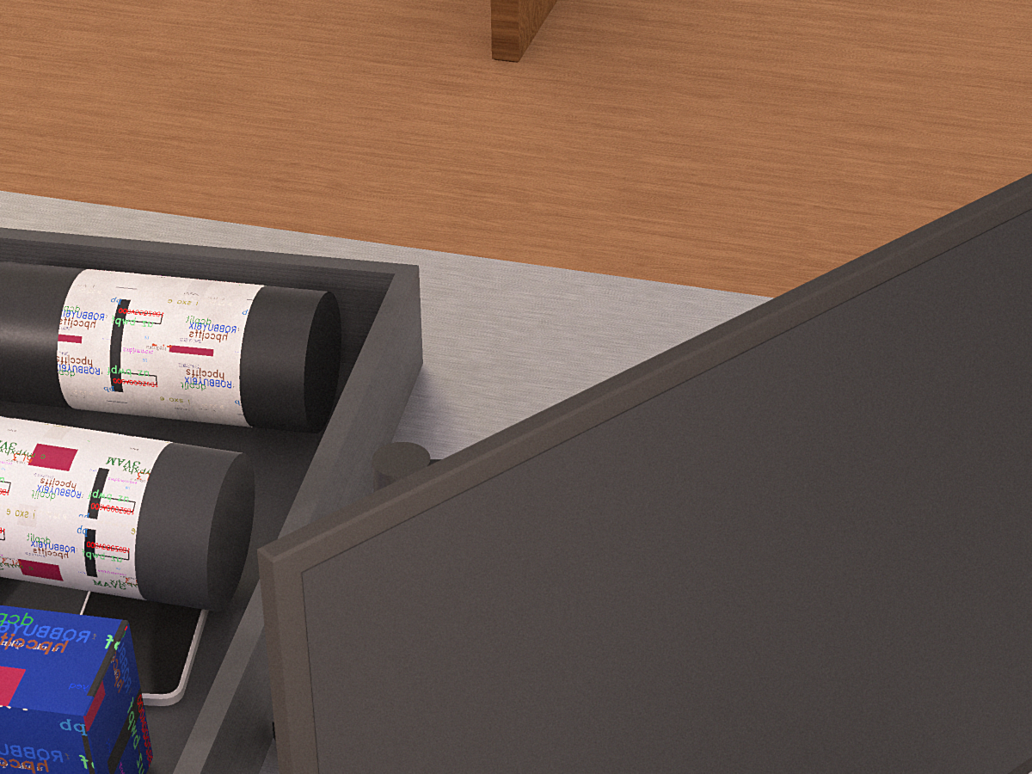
lens-to-spot at pixel (516, 411) distance:
1401 mm
lens-to-spot at pixel (866, 480) distance:
802 mm
lens-to-spot at pixel (116, 578) distance:
1194 mm
lens-to-spot at pixel (83, 648) distance:
1066 mm
lens-to-spot at pixel (935, 207) distance:
3135 mm
lens-to-spot at pixel (628, 83) distance:
3462 mm
the spot at pixel (433, 709) range from camera:
697 mm
Distance (the spot at pixel (83, 648), the spot at pixel (433, 709)):
412 mm
